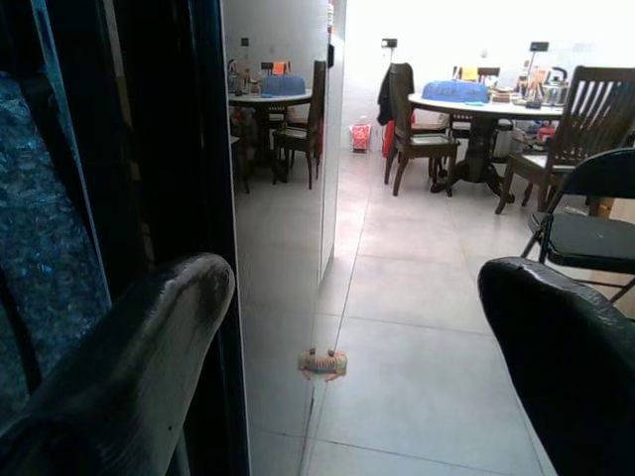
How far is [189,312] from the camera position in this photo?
7.9 cm

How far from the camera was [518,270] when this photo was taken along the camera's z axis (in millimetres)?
89

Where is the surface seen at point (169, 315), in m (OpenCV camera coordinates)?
(-0.025, 0.014, 0.070)

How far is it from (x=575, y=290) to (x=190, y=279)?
75 millimetres

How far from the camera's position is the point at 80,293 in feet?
0.892

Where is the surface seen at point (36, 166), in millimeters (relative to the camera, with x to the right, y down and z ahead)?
(-163, -41, 233)

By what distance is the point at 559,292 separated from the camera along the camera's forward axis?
0.076m

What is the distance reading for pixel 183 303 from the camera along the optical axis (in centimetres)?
7.5

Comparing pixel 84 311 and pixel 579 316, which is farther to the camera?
pixel 84 311

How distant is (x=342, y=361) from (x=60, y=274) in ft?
3.723

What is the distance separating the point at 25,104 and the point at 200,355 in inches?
8.16

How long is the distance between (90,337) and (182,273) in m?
0.021

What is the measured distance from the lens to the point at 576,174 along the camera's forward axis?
1.177 meters

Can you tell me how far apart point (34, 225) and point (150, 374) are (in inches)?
9.43

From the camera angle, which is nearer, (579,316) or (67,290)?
(579,316)

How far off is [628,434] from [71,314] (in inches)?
12.08

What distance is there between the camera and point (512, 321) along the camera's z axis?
0.089 metres

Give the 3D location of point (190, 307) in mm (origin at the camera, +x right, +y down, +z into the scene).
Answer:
(-25, 14, 79)

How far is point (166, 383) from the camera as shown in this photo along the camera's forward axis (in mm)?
67

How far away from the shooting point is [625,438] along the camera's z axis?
0.060 meters
